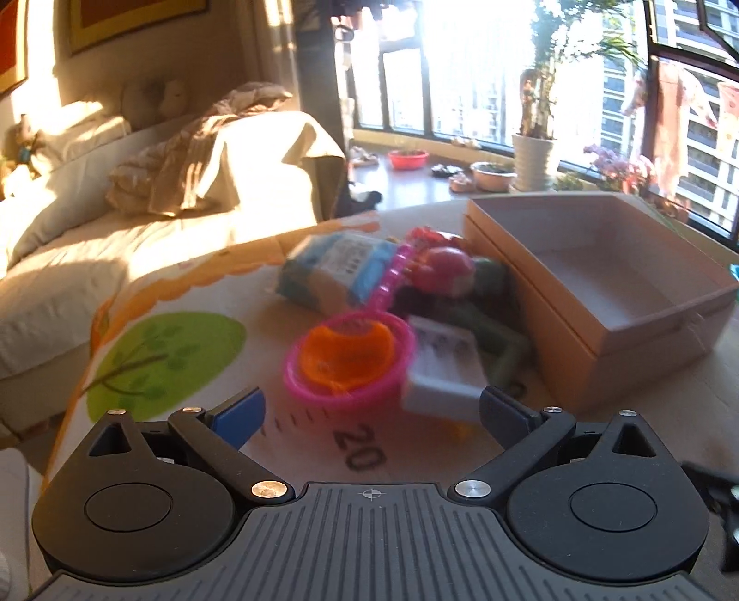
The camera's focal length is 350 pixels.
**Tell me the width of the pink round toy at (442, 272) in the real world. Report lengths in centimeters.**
about 4.1 cm

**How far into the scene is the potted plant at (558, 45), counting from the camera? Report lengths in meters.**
about 1.310 m

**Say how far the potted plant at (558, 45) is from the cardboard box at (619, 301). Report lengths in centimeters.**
about 198.1 cm

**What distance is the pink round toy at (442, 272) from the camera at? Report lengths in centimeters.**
about 22.6 cm

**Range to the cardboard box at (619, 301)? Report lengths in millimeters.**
about 257 mm

